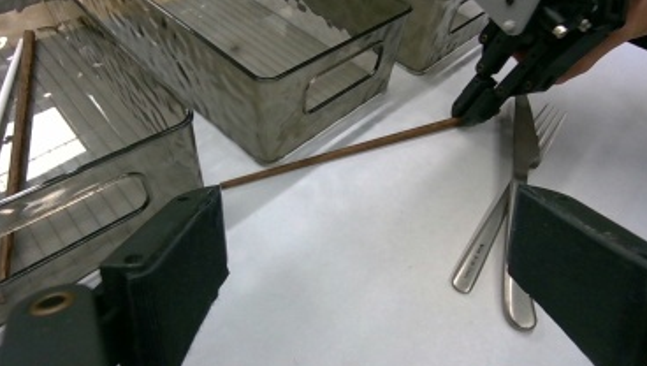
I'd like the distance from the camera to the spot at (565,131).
About 33.7 centimeters.

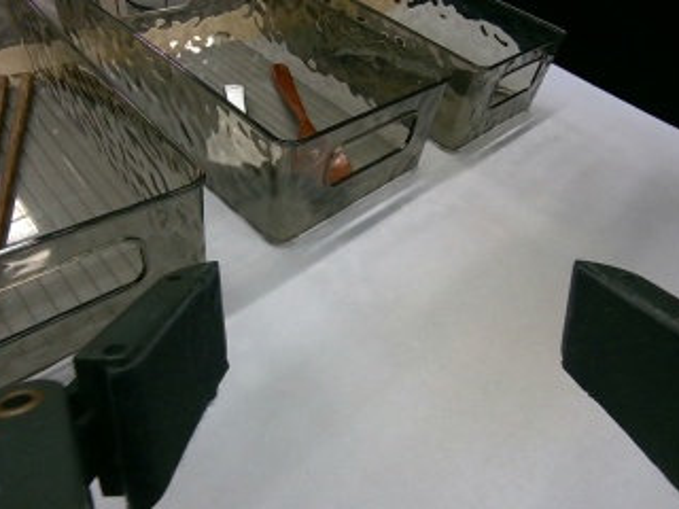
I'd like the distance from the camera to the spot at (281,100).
About 39.1 centimeters.

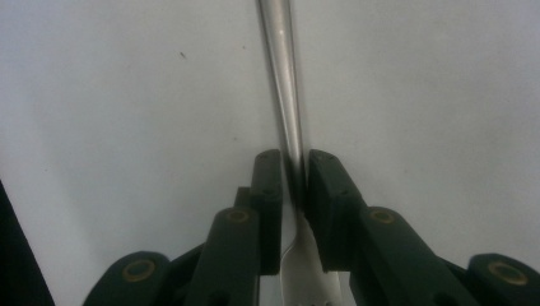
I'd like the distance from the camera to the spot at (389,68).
About 10.7 centimeters.

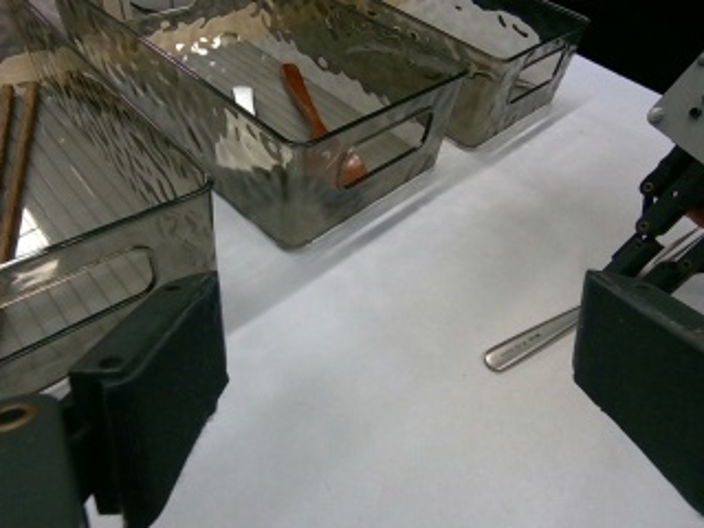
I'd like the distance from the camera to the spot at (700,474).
About 7.0 centimeters.

